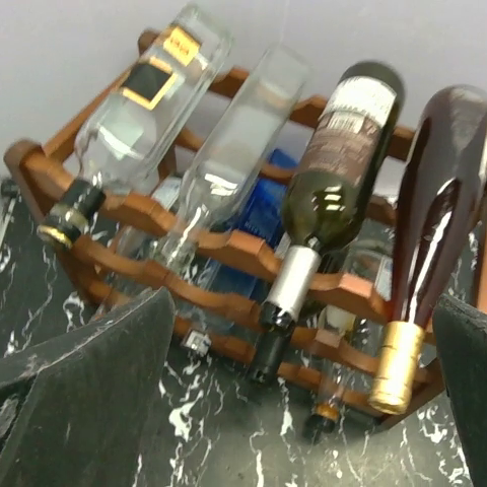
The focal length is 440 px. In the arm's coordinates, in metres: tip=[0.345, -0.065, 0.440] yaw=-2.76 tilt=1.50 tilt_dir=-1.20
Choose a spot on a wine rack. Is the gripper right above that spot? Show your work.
Wine rack: pixel (240, 251)
Where the gripper would land: (238, 480)
Gap right in the image ≈ -0.022 m
Gap up in the image ≈ 0.134 m
Image right, in the arm's axes = (cos(yaw), sin(yaw)) = (cos(-2.76), sin(-2.76)) = (-0.928, -0.372)
Image up, in the arm's axes = (-sin(yaw), cos(yaw)) = (0.372, -0.928)
Move = gap right × image right + gap up × image up = -0.022 × (-0.928, -0.372) + 0.134 × (0.372, -0.928) = (0.070, -0.116) m
Goal = tip + move = (0.345, -0.065) + (0.070, -0.116) = (0.415, -0.181) m
Length of the move = √(0.070² + (-0.116)²) = 0.135 m
Lined up (within 0.02 m)? 0.135 ≥ 0.02, so no
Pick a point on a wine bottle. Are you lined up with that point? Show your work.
Wine bottle: pixel (444, 178)
Where the gripper would land: (238, 480)
Gap right in the image ≈ 0.147 m
Gap up in the image ≈ 0.200 m
Image right, in the arm's axes = (cos(yaw), sin(yaw)) = (cos(-2.76), sin(-2.76)) = (-0.928, -0.372)
Image up, in the arm's axes = (-sin(yaw), cos(yaw)) = (0.372, -0.928)
Move = gap right × image right + gap up × image up = 0.147 × (-0.928, -0.372) + 0.200 × (0.372, -0.928) = (-0.062, -0.240) m
Goal = tip + move = (0.345, -0.065) + (-0.062, -0.240) = (0.283, -0.305) m
Length of the move = √((-0.062)² + (-0.240)²) = 0.248 m
Lined up (within 0.02 m)? 0.248 ≥ 0.02, so no
